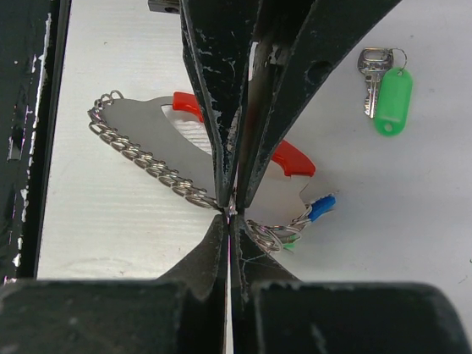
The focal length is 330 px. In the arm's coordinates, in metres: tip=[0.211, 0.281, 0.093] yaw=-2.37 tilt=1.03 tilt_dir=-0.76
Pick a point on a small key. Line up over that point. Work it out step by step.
Small key: at (375, 61)
Where the gripper would land: (238, 223)
Offset right in the image ≈ 0.100 m
Offset up in the image ≈ 0.117 m
Image right, in the arm's axes = (cos(yaw), sin(yaw)) = (cos(-2.37), sin(-2.37)) = (-0.717, -0.697)
Image up, in the arm's axes = (-sin(yaw), cos(yaw)) = (0.697, -0.717)
Move = offset right * image right + offset up * image up = 0.100 * (-0.717, -0.697) + 0.117 * (0.697, -0.717) = (0.010, -0.154) m
New position = tip + move = (0.211, 0.281) + (0.010, -0.154) = (0.221, 0.127) m
Length of the move = sqrt(0.010^2 + (-0.154)^2) = 0.154 m
Lined up already (within 0.02 m)? 0.154 >= 0.02, so no
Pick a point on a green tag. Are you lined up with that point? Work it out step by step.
Green tag: at (397, 84)
Where the gripper would land: (238, 223)
Offset right in the image ≈ 0.112 m
Offset up in the image ≈ 0.098 m
Image right, in the arm's axes = (cos(yaw), sin(yaw)) = (cos(-2.37), sin(-2.37)) = (-0.717, -0.697)
Image up, in the arm's axes = (-sin(yaw), cos(yaw)) = (0.697, -0.717)
Move = offset right * image right + offset up * image up = 0.112 * (-0.717, -0.697) + 0.098 * (0.697, -0.717) = (-0.012, -0.148) m
New position = tip + move = (0.211, 0.281) + (-0.012, -0.148) = (0.199, 0.133) m
Length of the move = sqrt((-0.012)^2 + (-0.148)^2) = 0.148 m
Lined up (within 0.02 m)? 0.148 >= 0.02, so no
